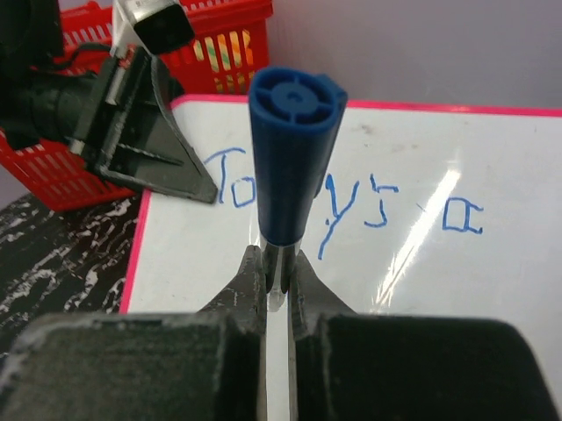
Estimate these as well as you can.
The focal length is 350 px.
1. I'm trying to figure out how much farther back the point at [496, 18] is than the point at [202, 97]. Any idea? Report lengths in mm.
Roughly 213 mm farther from the camera.
2. What depth does the camera see the point at [494, 375] at? Report lengths in mm.
Its depth is about 30 mm.
3. Range to the point at [100, 112]? Report lengths in mm.
Estimated at 240 mm.
4. How far is the point at [360, 43] from me, looking through this camera? Report lengths in mm.
600 mm, roughly.
5. Give me the depth of the point at [342, 196]. Report lengths in mm.
Around 247 mm.
6. I'm wondering how far the point at [496, 18] is from the point at [342, 196]. Report lengths in mm.
About 441 mm apart.
7. What's the z-distance of the point at [355, 24] from the camera? Report lengths in mm.
583 mm from the camera.
8. Distance, the point at [202, 97] to the point at [360, 43]? Report lengths in mm.
roughly 437 mm
